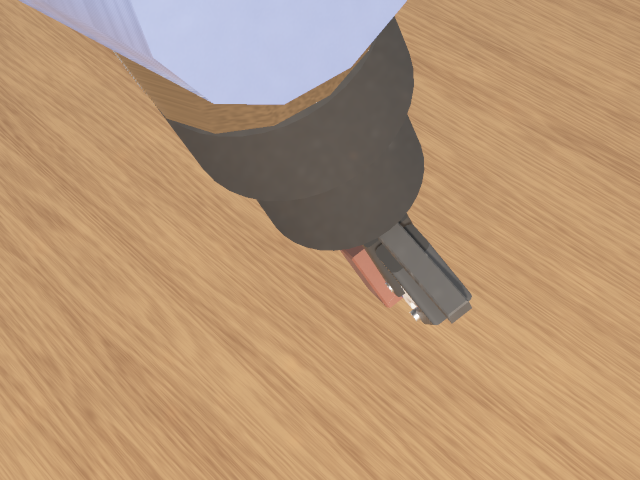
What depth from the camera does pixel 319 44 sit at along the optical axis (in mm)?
262

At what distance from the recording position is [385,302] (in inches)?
17.24

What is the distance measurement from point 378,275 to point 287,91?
0.594 feet

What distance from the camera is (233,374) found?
1.963 ft

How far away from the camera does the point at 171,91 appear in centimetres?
30.1

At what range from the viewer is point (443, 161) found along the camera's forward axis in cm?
74.1

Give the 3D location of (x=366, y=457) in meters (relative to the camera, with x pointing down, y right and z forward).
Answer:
(0.101, 0.022, 0.552)

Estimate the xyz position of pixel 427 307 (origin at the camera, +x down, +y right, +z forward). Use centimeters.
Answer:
(2.2, 3.4, 38.0)

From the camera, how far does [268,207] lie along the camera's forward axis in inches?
14.69

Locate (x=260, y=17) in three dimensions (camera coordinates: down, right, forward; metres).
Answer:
(-0.046, -0.012, 0.245)

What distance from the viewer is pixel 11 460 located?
1.833 feet

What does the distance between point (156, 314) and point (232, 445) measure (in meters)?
0.106

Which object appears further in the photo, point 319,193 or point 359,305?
point 359,305

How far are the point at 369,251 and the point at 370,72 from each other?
0.297 ft

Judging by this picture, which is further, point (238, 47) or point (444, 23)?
point (444, 23)

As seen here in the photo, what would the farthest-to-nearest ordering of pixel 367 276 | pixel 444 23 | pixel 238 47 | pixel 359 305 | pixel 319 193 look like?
pixel 444 23 → pixel 359 305 → pixel 367 276 → pixel 319 193 → pixel 238 47

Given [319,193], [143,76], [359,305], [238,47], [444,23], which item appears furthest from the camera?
[444,23]

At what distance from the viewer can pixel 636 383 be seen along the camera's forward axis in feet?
1.911

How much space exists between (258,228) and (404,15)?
278 millimetres

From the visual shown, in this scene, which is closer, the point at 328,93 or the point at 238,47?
the point at 238,47

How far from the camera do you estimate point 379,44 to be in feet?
1.041

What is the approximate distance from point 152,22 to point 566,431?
388 millimetres

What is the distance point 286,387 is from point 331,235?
227 mm
